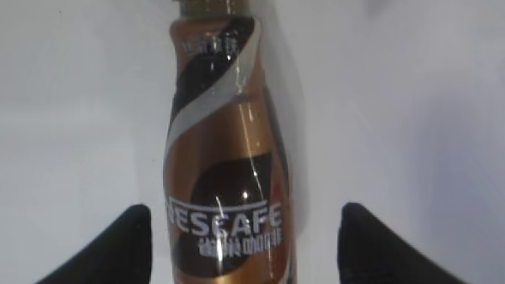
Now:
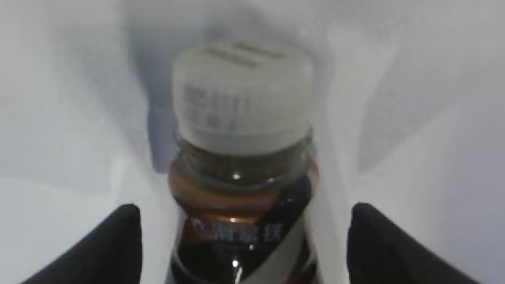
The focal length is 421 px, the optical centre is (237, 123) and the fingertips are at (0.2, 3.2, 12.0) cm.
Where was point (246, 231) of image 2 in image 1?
[214, 42]
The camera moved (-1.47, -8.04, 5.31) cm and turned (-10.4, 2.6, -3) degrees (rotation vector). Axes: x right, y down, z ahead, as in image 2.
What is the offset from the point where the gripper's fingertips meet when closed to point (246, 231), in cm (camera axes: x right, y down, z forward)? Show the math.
Match in image 1: (214, 42)
Lens distortion: small
Corrected for the turn = (214, 42) rotated by (10.4, -2.6, 3) degrees = (200, -43)
Shift in y = -43 - 231 = -274 px
Pixels from centre = -43 - 123 = -166 px
Depth = (focal length * move down - pixels from centre * move ahead) / shift = (421 * (-8.04) - (-166) * 5.31) / (-274) = (-3384.84 - (-881.46)) / (-274) = -2503.38 / (-274) = 9.1 cm
Right of the camera = (x - centre x) * depth / focal length = (246 - 237) * 9.1 / 421 = 0.2 cm
Down from the camera = (y - centre y) * depth / focal length = (231 - 123) * 9.1 / 421 = 2.3 cm
Offset = (right, down, depth) - fingertips = (0.2, 2.3, 9.1) - (0.2, 3.2, 12.0) = (0.0, -0.9, -2.9) cm
Between the fingers? no
